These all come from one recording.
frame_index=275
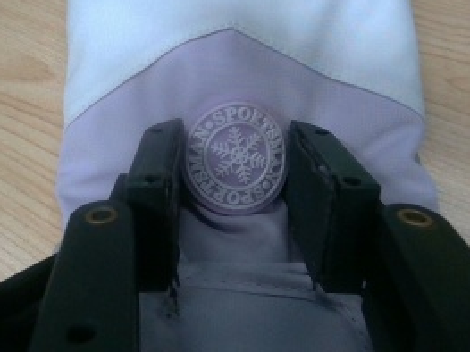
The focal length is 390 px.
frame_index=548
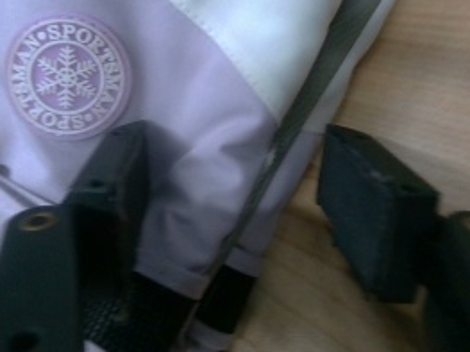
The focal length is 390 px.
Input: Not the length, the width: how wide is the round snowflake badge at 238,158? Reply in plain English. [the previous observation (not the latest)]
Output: That'd be about 22 millimeters.
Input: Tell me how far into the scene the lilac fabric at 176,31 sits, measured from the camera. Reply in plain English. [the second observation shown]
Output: That's 99 millimeters.
